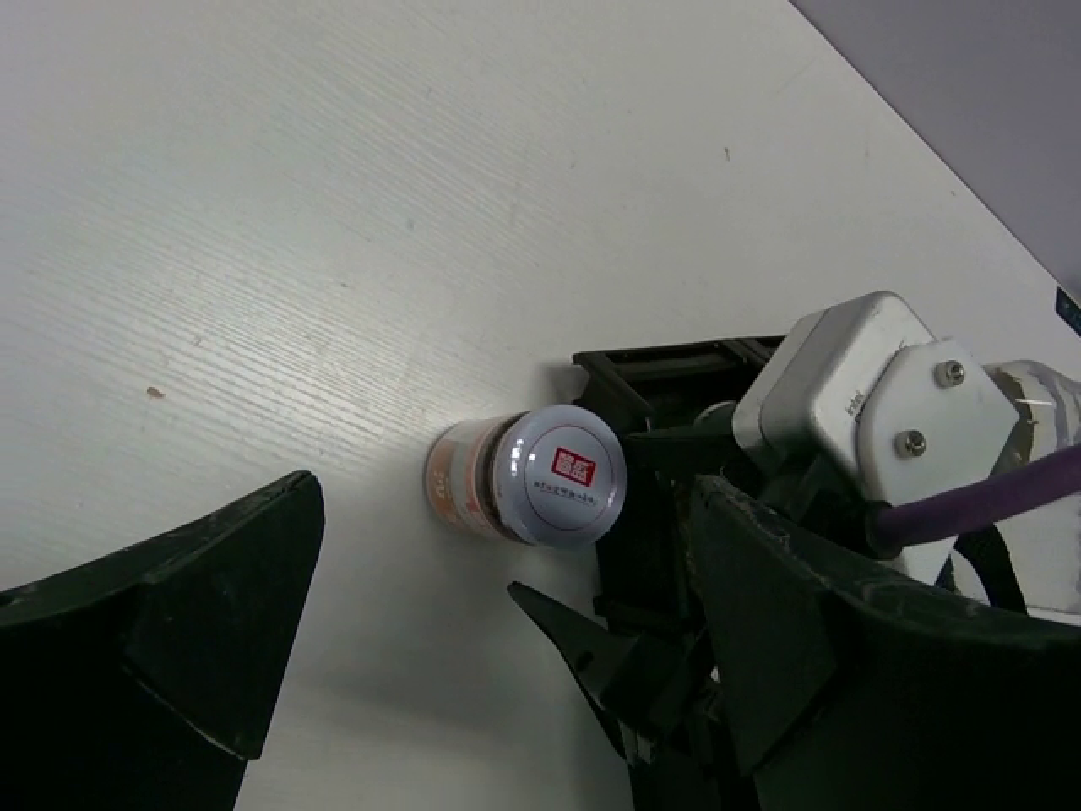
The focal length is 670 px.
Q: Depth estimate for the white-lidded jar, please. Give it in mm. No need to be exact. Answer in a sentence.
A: From where the picture was taken, the white-lidded jar is about 271 mm away.
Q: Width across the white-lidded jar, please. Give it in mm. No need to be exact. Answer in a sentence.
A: The white-lidded jar has a width of 53 mm.
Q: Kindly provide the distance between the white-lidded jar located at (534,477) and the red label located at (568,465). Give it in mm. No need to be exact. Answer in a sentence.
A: A string stretched from the white-lidded jar located at (534,477) to the red label located at (568,465) would measure 17 mm.
